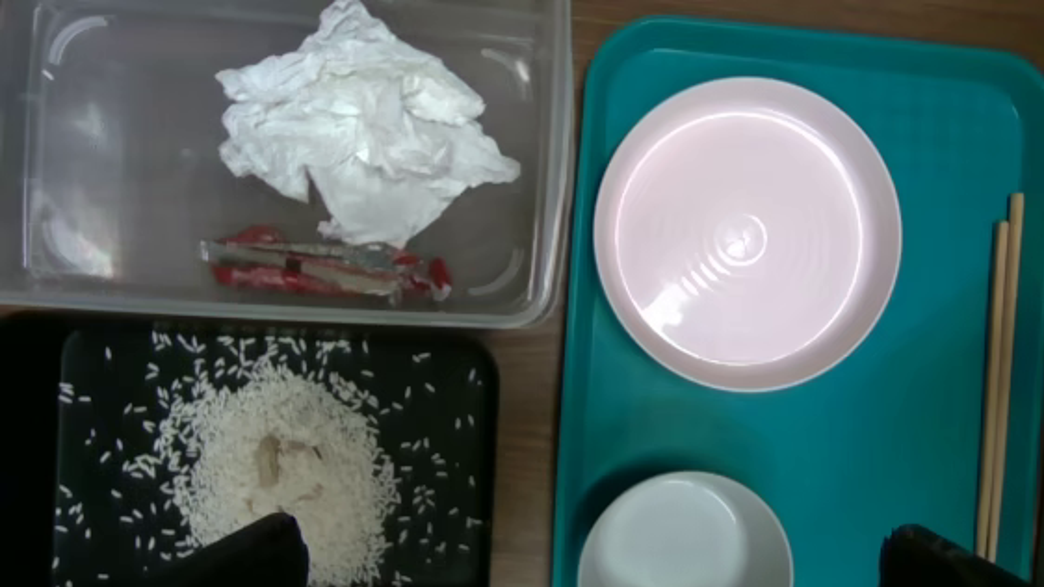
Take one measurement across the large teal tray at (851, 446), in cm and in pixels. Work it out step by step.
Physical span: about 30.4 cm
Edges: (567, 338), (1042, 373)
Apparent span = sqrt((1042 - 567)^2 + (373 - 338)^2) = 476 px
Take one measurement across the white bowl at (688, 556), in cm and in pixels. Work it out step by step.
Physical span: about 12.3 cm
Edges: (580, 570), (792, 570)
Apparent span = 792 - 580 = 212 px
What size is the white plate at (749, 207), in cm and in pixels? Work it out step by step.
Physical span: about 18.8 cm
Edges: (747, 78), (747, 391)
Apparent span = 391 - 78 = 313 px
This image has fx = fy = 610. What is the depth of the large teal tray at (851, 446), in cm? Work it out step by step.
Depth = focal length * physical span / apparent span = 610 * 30.4 / 476 = 39.0 cm
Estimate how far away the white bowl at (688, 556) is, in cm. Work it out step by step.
Depth = focal length * physical span / apparent span = 610 * 12.3 / 212 = 35.4 cm
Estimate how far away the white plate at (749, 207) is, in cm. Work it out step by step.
Depth = focal length * physical span / apparent span = 610 * 18.8 / 313 = 36.6 cm
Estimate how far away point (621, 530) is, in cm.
37.2
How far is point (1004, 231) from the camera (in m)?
0.387
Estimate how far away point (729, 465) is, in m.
0.381
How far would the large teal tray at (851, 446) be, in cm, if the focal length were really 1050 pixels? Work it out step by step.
Depth = focal length * physical span / apparent span = 1050 * 30.4 / 476 = 67.1 cm
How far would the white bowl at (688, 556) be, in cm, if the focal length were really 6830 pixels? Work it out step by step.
Depth = focal length * physical span / apparent span = 6830 * 12.3 / 212 = 396.3 cm
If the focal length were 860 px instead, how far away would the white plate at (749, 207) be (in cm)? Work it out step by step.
Depth = focal length * physical span / apparent span = 860 * 18.8 / 313 = 51.7 cm
